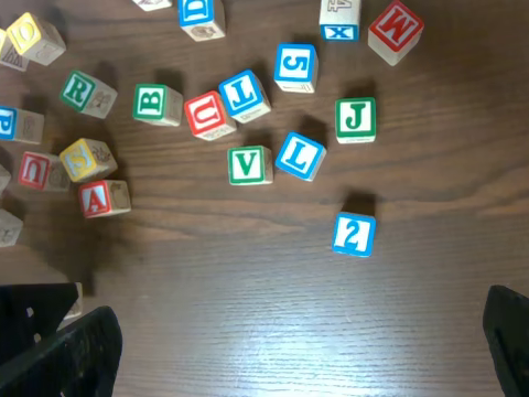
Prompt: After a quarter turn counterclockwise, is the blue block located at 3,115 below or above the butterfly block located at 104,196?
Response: below

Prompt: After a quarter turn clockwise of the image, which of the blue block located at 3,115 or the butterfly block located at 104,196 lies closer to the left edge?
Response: the butterfly block

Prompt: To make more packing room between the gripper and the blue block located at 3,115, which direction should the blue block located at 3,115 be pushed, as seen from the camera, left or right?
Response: left

